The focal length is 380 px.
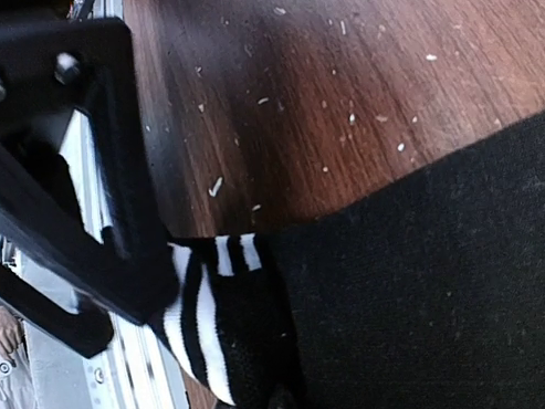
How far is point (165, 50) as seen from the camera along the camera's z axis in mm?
158

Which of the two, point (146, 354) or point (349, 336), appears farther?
point (146, 354)

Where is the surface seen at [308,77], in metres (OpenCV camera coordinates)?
(0.010, -0.033, 0.095)

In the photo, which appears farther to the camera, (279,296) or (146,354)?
(146,354)

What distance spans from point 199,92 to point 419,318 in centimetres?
10.7

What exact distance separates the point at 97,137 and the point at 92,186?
152 millimetres

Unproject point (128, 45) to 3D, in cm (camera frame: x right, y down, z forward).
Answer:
(-3.9, -4.3, 9.1)

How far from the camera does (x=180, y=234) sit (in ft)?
0.455

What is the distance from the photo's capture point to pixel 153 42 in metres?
0.169

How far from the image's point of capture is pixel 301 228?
9.4 cm

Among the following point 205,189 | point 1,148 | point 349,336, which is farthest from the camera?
point 205,189

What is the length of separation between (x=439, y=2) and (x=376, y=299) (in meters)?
0.066

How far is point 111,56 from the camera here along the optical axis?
8.6 centimetres

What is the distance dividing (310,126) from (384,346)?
5.6cm

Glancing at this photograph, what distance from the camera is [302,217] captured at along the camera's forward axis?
0.095 meters

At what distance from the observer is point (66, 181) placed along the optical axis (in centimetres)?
13.0

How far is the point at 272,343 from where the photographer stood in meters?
0.087

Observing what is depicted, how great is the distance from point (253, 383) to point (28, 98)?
8.5cm

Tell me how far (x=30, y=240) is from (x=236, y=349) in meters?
0.050

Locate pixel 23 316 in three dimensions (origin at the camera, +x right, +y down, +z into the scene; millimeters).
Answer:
(-77, 35, 96)

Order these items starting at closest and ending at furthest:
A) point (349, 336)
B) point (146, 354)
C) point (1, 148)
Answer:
point (1, 148)
point (349, 336)
point (146, 354)

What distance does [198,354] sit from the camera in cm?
8.3
